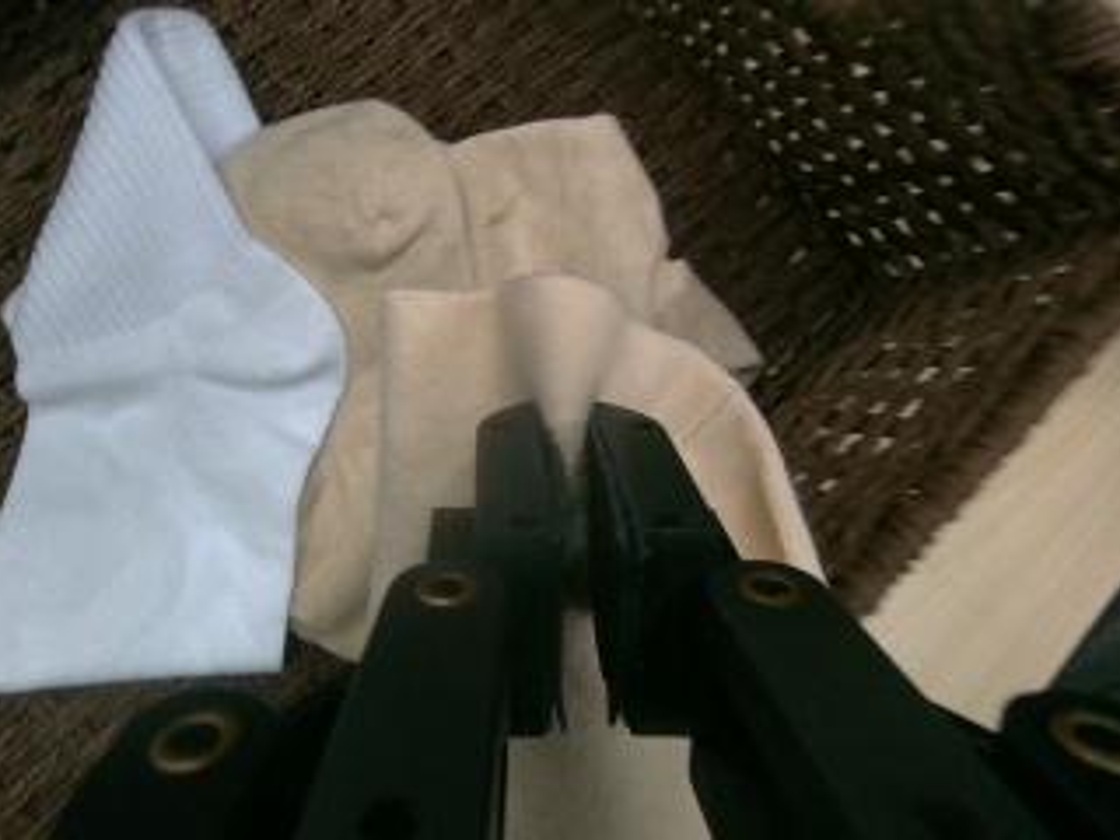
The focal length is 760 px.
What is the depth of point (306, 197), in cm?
20.8
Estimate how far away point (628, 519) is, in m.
0.084
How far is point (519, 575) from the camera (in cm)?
7.9
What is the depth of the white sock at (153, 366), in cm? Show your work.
True span ≈ 18.2 cm
Edge pixels: (84, 680), (223, 55)
Span in the image = √((223 - 84)² + (680 - 55)²) = 640 px
Distance = focal length × true span / span in the image = 760 × 18.2 / 640 = 21.6 cm
